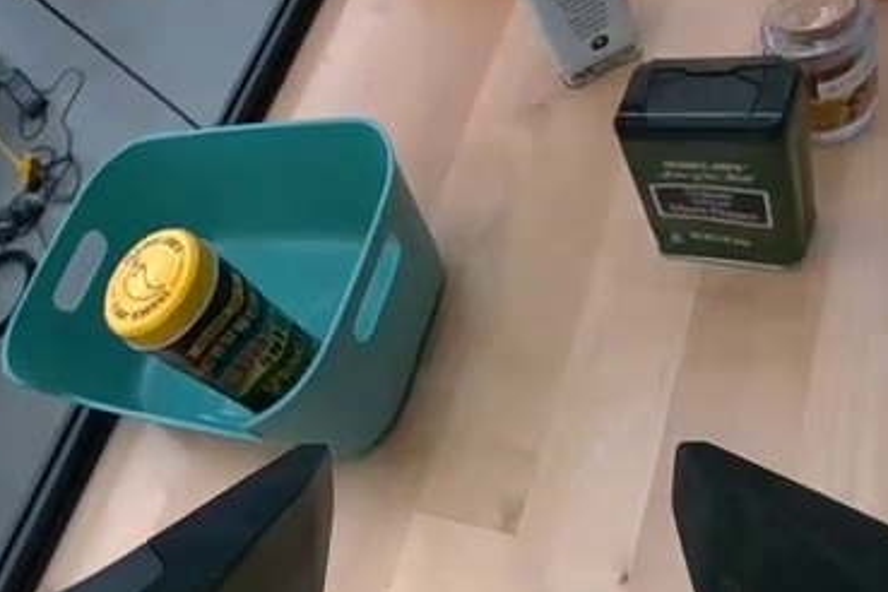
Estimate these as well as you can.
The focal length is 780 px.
**Interpolating halfway from the yellow lid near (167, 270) toward the small cork-topped jar near (819, 20), is the new point to the right or left of where you started?**
right

**Which side edge, right or left, would the yellow lid leave the frame through if it took the shortest horizontal path out?**
left

**Seen from the camera, which direction should I sweep my arm to get from the small cork-topped jar near (819, 20) over to the yellow-topped jar near (188, 311): left or right?**
left

**Scanning the gripper left-to-right across the camera view, does it line up with the yellow-topped jar near (188, 311) after or before crossing where it is now?**
before

